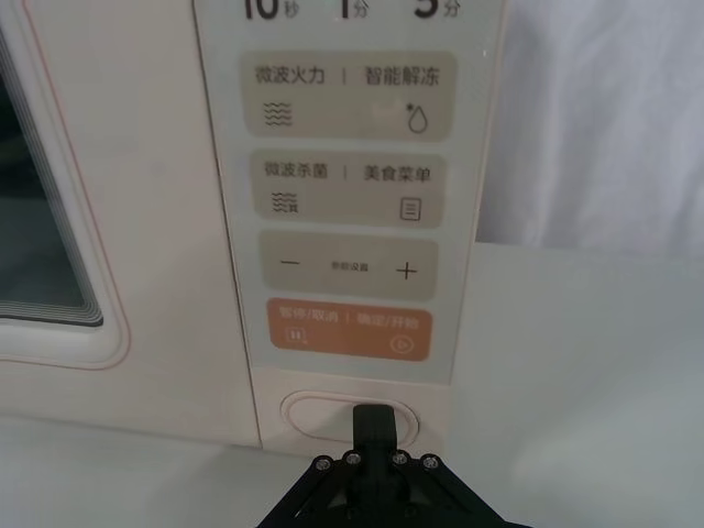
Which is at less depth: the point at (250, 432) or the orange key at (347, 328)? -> orange key at (347, 328)
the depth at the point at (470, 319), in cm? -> 31
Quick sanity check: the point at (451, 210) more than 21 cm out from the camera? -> Nope.
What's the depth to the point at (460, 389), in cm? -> 25
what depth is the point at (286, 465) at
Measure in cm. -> 21
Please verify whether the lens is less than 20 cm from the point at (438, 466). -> Yep.
